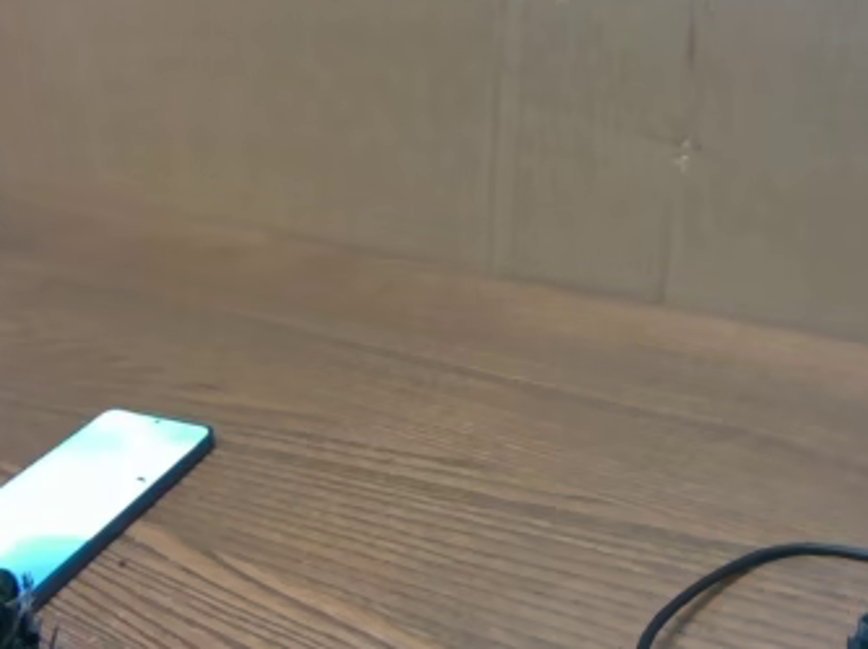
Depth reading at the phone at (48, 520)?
0.401 meters
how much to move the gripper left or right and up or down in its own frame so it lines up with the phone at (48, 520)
0.201 meters to the left, then 0.188 meters down
